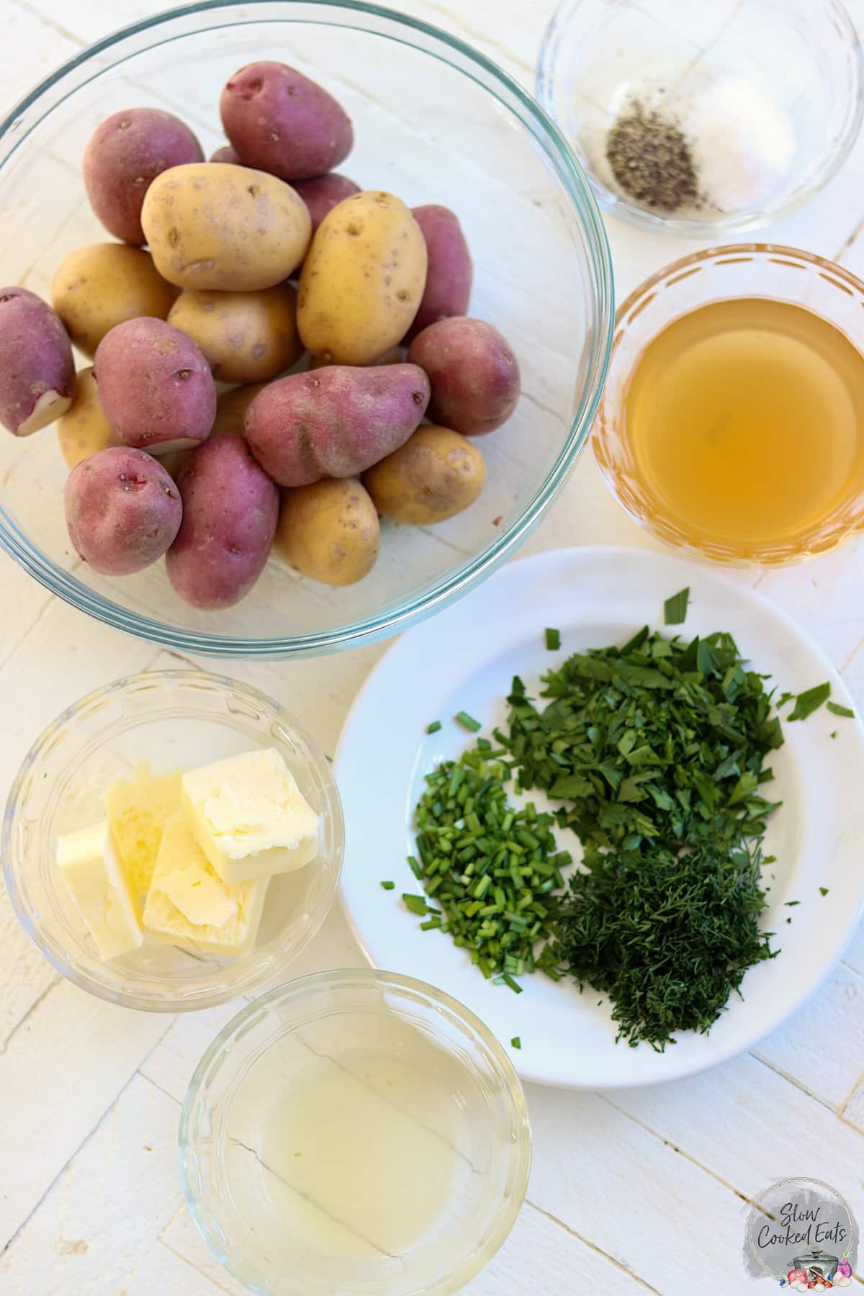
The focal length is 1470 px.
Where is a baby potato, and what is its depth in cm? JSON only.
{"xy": [222, 525], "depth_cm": 44.1}
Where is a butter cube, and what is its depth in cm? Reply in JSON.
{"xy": [100, 889], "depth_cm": 46.7}
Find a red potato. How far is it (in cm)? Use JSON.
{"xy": [335, 420], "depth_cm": 43.6}
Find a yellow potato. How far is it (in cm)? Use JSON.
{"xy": [361, 279], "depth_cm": 43.8}
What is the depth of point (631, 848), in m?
0.493
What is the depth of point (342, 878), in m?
0.497
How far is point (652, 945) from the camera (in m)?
0.481
